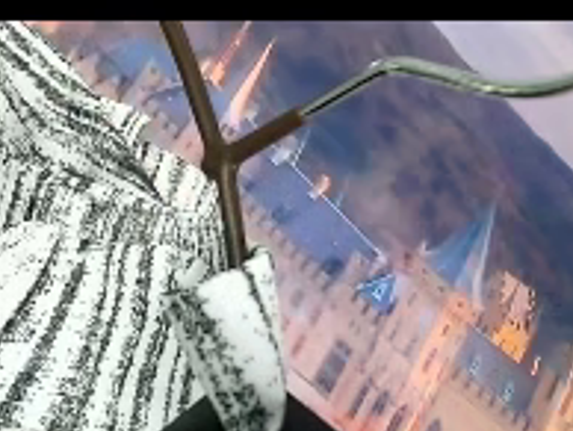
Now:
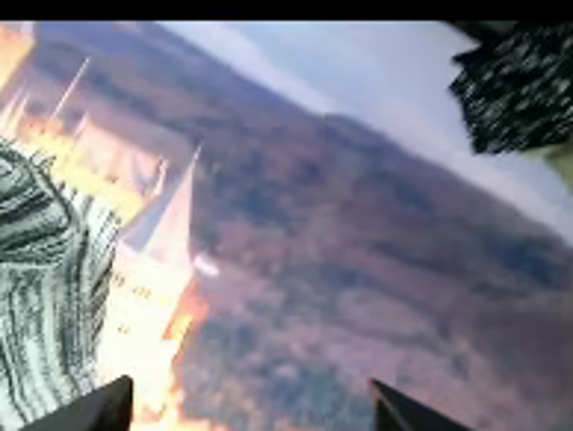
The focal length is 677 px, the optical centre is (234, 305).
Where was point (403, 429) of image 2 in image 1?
on the gripper
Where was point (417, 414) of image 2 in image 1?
on the gripper
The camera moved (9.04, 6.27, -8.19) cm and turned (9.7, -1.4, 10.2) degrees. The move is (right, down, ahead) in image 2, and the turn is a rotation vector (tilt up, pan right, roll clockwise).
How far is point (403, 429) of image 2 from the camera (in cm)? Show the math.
Same point in image 1: it moves with the camera, so can't triangulate
Estimated depth ≈ 16.7 cm
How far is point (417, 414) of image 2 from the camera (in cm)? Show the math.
Same point in image 1: it moves with the camera, so can't triangulate
Estimated depth ≈ 17.6 cm
